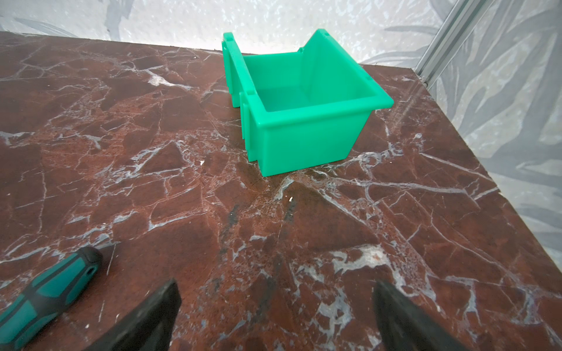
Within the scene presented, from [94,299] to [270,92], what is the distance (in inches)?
11.01

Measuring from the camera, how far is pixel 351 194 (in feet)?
0.684

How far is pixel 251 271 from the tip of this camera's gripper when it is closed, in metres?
0.071

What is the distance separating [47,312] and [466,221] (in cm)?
34.7

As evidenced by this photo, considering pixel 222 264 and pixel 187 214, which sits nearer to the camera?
pixel 222 264

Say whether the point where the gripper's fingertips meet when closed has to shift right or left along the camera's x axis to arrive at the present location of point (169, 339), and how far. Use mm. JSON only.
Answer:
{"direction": "left", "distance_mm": 44}

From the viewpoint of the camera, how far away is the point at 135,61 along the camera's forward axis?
310 mm

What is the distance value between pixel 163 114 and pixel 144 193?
0.360ft

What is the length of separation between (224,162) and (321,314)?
0.521 feet

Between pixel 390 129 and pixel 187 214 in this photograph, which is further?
pixel 390 129

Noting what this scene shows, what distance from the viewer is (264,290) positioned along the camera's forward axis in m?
0.152

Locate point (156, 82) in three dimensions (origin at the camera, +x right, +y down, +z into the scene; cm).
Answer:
(-17.0, -12.8, 28.6)

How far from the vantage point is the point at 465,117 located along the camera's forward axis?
34.0cm

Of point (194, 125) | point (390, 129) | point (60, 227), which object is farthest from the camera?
point (390, 129)

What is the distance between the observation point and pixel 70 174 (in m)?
0.193

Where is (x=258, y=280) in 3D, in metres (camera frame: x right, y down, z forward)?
(-0.013, 0.077, 0.156)

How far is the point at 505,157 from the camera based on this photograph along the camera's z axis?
0.281 m

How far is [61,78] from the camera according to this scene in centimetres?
27.4

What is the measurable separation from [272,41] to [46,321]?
43.6 centimetres

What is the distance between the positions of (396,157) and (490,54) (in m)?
0.249

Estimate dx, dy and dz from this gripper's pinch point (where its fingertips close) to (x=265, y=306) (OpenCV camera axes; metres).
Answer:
(-0.005, 0.040, 0.052)

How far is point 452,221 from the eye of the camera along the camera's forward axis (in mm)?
201

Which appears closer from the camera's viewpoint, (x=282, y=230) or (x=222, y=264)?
(x=222, y=264)

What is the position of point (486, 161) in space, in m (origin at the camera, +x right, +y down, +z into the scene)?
(0.328, -0.021, 0.304)

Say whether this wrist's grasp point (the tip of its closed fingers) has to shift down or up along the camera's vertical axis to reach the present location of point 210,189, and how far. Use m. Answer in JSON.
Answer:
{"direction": "up", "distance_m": 0.037}

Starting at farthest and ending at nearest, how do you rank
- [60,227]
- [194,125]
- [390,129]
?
[390,129] > [194,125] > [60,227]

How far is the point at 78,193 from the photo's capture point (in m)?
0.184
